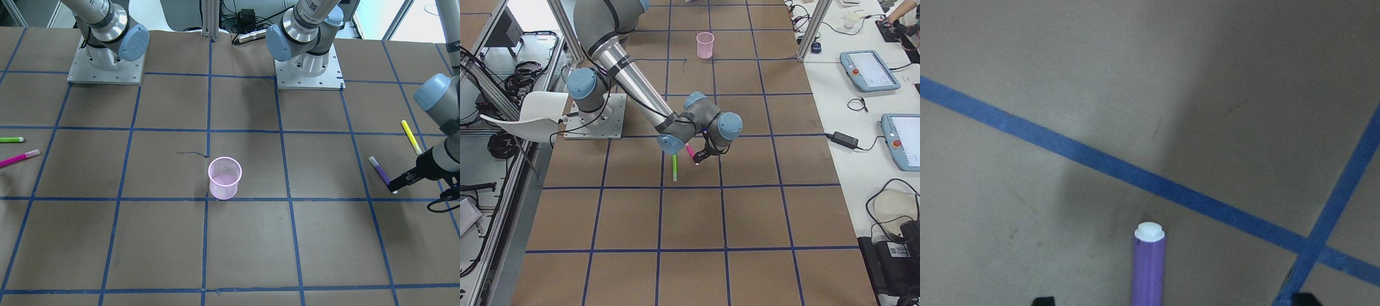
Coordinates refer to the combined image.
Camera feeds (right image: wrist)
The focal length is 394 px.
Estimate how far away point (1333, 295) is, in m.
0.214
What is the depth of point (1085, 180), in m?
0.203
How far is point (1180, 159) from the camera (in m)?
0.199
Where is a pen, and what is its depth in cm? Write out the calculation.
Pixel: (1146, 298)
Endpoints: (1132, 293), (1162, 294)
Apparent span = sqrt((1162 - 1132)^2 + (294 - 293)^2) = 30 px
Real span ≈ 1.6 cm
Distance from the camera = focal length * real span / apparent span = 394 * 1.6 / 30 = 21.0 cm
